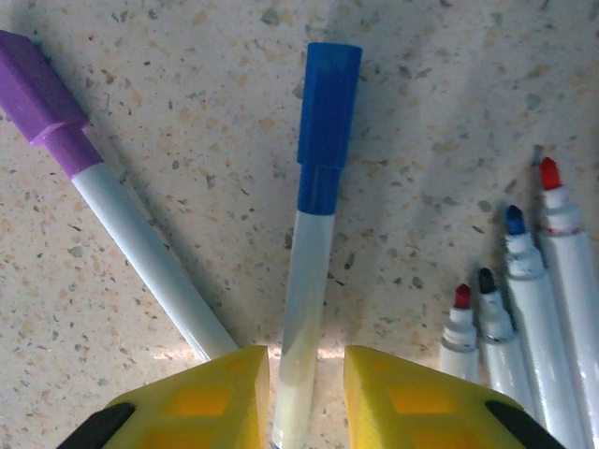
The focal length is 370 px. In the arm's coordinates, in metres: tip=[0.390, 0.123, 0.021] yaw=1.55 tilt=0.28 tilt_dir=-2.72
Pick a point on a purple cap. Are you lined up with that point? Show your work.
Purple cap: pixel (37, 94)
Where the gripper would land: (307, 359)
Offset right in the image ≈ -0.059 m
Offset up in the image ≈ 0.067 m
Image right, in the arm's axes = (cos(yaw), sin(yaw)) = (cos(1.55), sin(1.55)) = (0.021, 1.000)
Image up, in the arm's axes = (-sin(yaw), cos(yaw)) = (-1.000, 0.021)
Move = offset right × image right + offset up × image up = -0.059 × (0.021, 1.000) + 0.067 × (-1.000, 0.021) = (-0.068, -0.058) m
Target = tip + move = (0.390, 0.123) + (-0.068, -0.058) = (0.322, 0.065) m
Length of the move = √((-0.068)² + (-0.058)²) = 0.089 m
Lined up (within 0.02 m)? 0.089 ≥ 0.02, so no
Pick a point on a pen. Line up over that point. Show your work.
Pen: pixel (304, 308)
Where the gripper would land: (307, 359)
Offset right in the image ≈ 0.000 m
Offset up in the image ≈ 0.015 m
Image right, in the arm's axes = (cos(yaw), sin(yaw)) = (cos(1.55), sin(1.55)) = (0.021, 1.000)
Image up, in the arm's axes = (-sin(yaw), cos(yaw)) = (-1.000, 0.021)
Move = offset right × image right + offset up × image up = 0.000 × (0.021, 1.000) + 0.015 × (-1.000, 0.021) = (-0.015, 0.000) m
Target = tip + move = (0.390, 0.123) + (-0.015, 0.000) = (0.375, 0.123) m
Length of the move = √((-0.015)² + 0.000²) = 0.015 m
Lined up already (within 0.02 m)? 0.015 < 0.02, so yes
